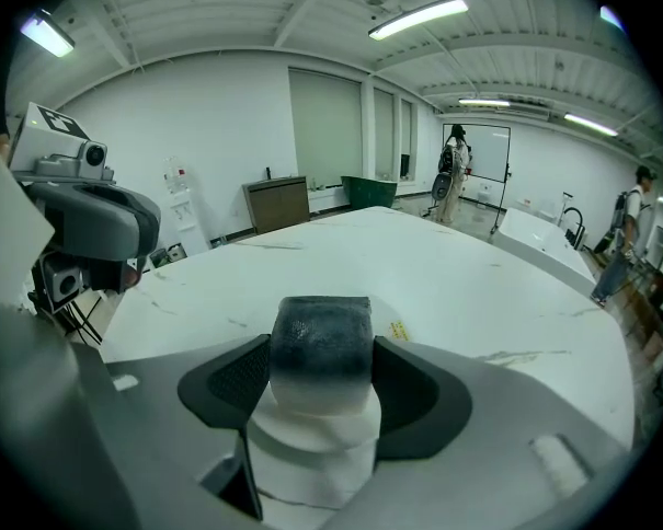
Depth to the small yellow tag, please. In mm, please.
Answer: 158 mm
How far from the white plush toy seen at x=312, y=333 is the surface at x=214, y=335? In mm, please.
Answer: This image doesn't seem to have a white plush toy in it.
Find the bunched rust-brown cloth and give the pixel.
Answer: I can't see the bunched rust-brown cloth here.
